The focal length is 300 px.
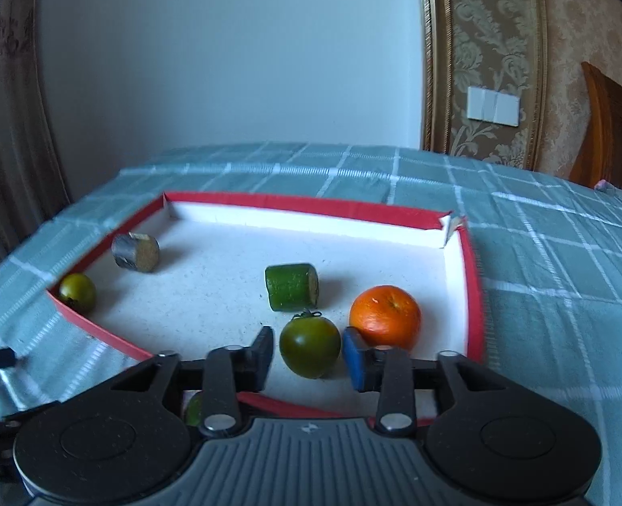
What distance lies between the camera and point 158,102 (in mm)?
732

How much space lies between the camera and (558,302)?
0.19 m

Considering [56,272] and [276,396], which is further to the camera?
[56,272]

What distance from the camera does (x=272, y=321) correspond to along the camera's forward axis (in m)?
0.20

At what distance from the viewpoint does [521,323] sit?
18.2 cm

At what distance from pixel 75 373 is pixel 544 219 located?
52.7 cm

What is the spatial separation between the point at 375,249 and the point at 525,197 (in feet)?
0.95

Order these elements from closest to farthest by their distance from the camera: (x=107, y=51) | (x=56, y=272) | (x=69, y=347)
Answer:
(x=69, y=347) → (x=56, y=272) → (x=107, y=51)

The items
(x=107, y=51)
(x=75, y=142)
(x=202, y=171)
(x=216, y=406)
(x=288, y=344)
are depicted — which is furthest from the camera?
(x=75, y=142)

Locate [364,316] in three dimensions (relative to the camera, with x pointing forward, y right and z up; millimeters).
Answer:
(164, 30, -36)

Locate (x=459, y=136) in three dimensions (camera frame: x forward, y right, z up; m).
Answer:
(0.694, 0.397, 0.315)

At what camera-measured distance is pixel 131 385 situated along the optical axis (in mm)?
69

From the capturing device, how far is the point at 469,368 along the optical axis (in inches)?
3.00

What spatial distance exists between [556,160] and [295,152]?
0.90 m

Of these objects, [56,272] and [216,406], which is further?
[56,272]

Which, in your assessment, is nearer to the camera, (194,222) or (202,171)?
(194,222)

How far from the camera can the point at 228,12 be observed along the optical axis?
23.47 inches

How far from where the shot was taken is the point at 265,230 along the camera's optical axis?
293mm

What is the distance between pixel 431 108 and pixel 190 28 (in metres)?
0.69

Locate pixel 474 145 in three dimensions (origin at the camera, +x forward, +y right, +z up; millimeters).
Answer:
(704, 450, 299)

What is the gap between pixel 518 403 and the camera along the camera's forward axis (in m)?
0.05

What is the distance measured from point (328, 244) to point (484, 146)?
0.70 m

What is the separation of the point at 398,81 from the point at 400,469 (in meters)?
0.85
